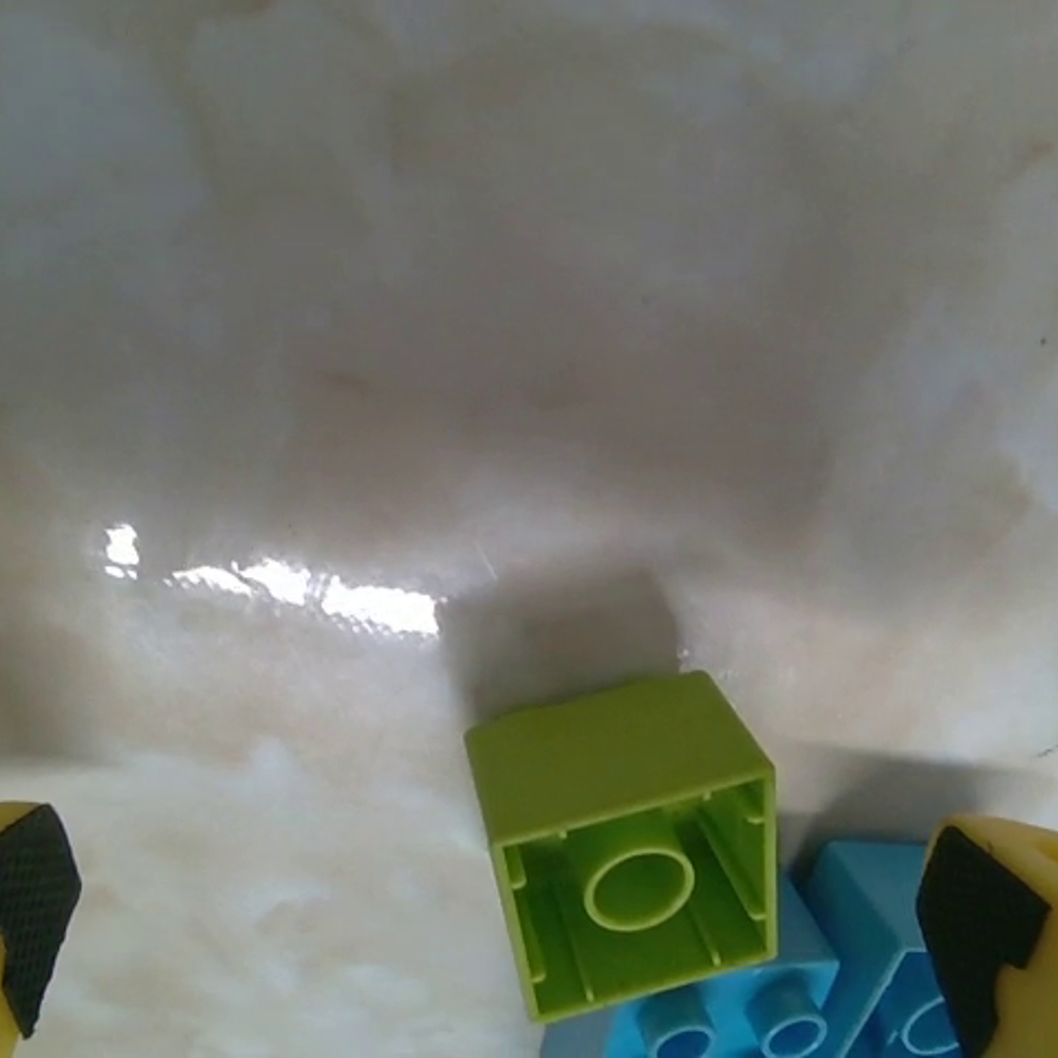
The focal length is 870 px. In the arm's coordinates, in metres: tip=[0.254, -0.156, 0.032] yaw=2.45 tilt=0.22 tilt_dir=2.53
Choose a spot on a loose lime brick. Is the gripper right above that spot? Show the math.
Loose lime brick: at (633, 847)
Spot straight below the gripper: (484, 822)
Offset right in the picture: about 0.016 m
Offset up in the picture: about -0.004 m
Picture right, in the arm's axes = (cos(yaw), sin(yaw)) = (cos(2.45), sin(2.45)) = (-0.770, 0.638)
Picture up, in the arm's axes = (-sin(yaw), cos(yaw)) = (-0.638, -0.770)
Move = offset right * picture right + offset up * picture up = 0.016 * (-0.770, 0.638) + (-0.004) * (-0.638, -0.770) = (-0.010, 0.013) m
New position = tip + move = (0.254, -0.156) + (-0.010, 0.013) = (0.244, -0.143) m
Length of the move = sqrt((-0.010)^2 + 0.013^2) = 0.016 m
Lined up (within 0.02 m)? 0.016 < 0.02, so yes
